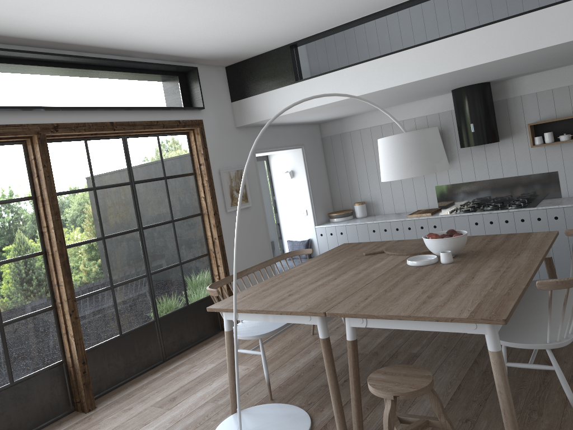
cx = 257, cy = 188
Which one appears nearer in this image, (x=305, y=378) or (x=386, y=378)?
(x=386, y=378)

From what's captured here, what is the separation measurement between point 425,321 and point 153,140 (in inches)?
127

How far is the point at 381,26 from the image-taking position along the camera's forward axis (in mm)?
4549

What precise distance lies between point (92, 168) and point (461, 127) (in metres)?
4.01

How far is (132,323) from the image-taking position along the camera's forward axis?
440cm

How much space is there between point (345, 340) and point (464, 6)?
3.01 metres

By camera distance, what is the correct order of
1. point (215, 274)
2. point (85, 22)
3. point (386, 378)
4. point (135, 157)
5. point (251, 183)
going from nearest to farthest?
point (386, 378) < point (85, 22) < point (135, 157) < point (215, 274) < point (251, 183)

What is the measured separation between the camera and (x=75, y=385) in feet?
12.6

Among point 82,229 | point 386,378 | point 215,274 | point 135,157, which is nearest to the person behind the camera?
point 386,378

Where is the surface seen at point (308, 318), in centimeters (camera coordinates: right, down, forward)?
(30, 78, 295)

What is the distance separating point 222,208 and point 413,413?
2903mm

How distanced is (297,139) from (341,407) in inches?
167

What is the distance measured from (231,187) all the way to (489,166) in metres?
3.07

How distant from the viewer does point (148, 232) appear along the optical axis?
4658mm

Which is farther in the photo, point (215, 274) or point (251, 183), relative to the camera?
point (251, 183)

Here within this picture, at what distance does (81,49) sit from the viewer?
408cm

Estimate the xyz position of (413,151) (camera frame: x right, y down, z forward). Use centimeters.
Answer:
(98, -23, 314)

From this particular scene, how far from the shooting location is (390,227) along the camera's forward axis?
6071mm

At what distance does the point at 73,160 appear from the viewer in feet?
13.5

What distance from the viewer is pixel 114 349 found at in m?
4.22

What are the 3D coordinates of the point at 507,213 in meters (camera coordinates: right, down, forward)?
(2.66, 0.26, 5.26)

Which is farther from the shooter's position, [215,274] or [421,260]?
[215,274]

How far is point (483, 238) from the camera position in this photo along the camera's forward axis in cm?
402
